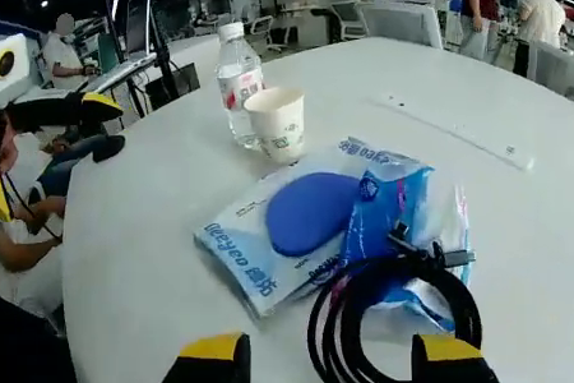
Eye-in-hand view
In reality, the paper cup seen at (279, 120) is 6 centimeters wide.
